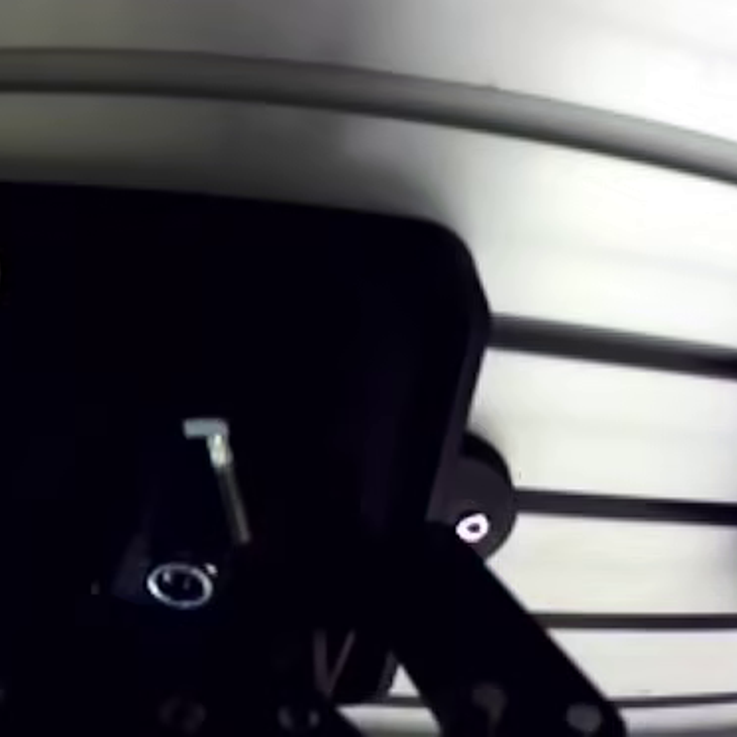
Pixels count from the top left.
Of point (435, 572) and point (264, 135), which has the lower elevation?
It's point (264, 135).
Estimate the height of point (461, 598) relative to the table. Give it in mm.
Its height is 76 mm.
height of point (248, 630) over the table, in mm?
It's 86 mm up.
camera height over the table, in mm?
The camera is at 151 mm.
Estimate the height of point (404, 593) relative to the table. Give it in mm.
Its height is 69 mm.
